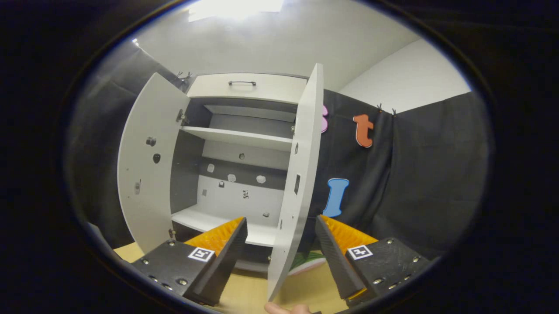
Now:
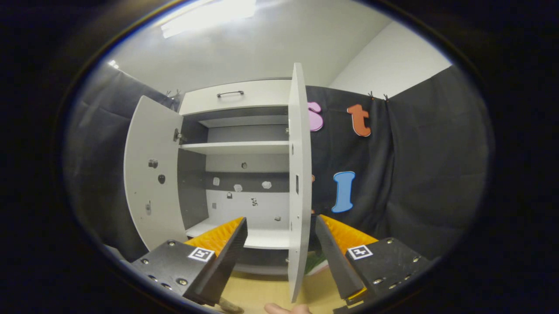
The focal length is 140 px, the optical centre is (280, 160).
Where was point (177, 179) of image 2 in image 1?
[172, 161]
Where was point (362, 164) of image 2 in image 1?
[358, 173]
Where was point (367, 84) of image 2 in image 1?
[377, 96]
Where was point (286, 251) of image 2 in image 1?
[270, 249]
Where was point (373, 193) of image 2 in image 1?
[362, 203]
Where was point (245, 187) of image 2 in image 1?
[239, 178]
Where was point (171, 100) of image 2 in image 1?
[181, 82]
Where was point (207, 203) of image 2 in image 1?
[198, 188]
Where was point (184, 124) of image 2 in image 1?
[189, 106]
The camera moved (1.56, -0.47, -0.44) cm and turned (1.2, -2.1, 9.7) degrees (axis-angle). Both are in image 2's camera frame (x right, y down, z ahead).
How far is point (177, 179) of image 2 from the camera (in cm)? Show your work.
Same point in image 1: (172, 161)
Lens distortion: too large to triangulate
Estimated depth ≈ 48.2 cm
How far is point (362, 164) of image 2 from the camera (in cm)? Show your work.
Same point in image 1: (358, 173)
Lens distortion: too large to triangulate
Estimated depth ≈ 82.1 cm
